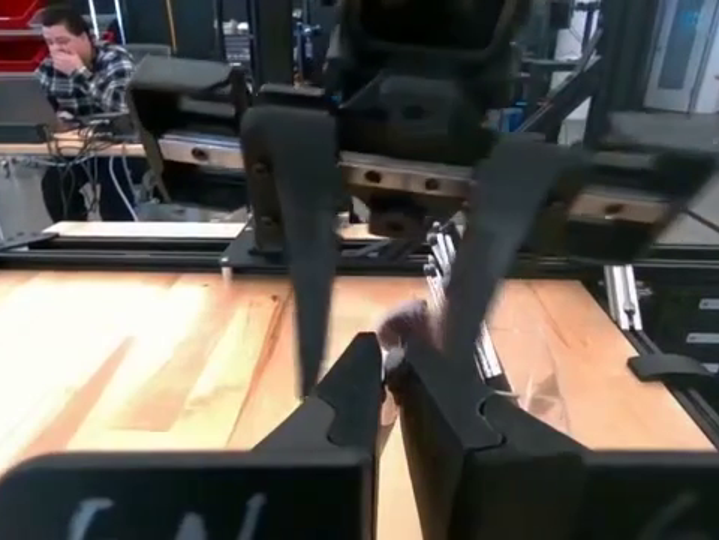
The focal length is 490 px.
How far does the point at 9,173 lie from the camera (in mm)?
2659

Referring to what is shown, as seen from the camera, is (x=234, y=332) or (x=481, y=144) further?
(x=234, y=332)

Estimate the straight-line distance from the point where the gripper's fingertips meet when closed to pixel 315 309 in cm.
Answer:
2.5

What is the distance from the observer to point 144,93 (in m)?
0.152

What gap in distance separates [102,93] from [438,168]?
257.6 centimetres

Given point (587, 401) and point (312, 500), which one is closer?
point (312, 500)

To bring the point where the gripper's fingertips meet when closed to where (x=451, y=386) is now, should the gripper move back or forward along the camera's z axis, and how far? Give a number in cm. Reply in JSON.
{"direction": "back", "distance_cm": 3.1}

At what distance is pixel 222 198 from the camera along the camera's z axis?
7.47 inches

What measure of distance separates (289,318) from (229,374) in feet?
0.328

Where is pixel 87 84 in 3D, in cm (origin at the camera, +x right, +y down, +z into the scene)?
(-129.8, -88.3, 226.7)

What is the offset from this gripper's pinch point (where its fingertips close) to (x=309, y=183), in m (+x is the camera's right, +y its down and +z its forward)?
(-0.021, -0.045, 0.029)

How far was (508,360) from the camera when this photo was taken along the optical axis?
42.4 centimetres

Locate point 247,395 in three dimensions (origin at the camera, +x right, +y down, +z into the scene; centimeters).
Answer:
(-8.9, 9.9, 38.1)

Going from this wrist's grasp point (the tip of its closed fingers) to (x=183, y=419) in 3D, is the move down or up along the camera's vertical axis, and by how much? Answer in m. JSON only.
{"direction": "down", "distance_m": 0.091}

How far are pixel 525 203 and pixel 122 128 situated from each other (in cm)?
203.0

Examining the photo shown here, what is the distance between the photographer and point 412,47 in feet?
0.499

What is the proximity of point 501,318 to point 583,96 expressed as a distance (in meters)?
0.235

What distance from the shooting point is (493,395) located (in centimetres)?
7.6

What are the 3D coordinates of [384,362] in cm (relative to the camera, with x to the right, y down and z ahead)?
(0.5, 1.7, 9.2)

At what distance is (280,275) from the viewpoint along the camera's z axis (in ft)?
1.894

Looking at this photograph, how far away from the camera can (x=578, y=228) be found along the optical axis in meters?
0.173

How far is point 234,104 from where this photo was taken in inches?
6.20

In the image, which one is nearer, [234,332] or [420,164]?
[420,164]

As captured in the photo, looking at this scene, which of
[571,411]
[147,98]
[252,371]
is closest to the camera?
[147,98]

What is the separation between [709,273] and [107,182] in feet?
7.370

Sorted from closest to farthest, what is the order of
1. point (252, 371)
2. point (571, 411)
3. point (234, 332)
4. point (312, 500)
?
1. point (312, 500)
2. point (571, 411)
3. point (252, 371)
4. point (234, 332)

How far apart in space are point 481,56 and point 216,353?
35.7cm
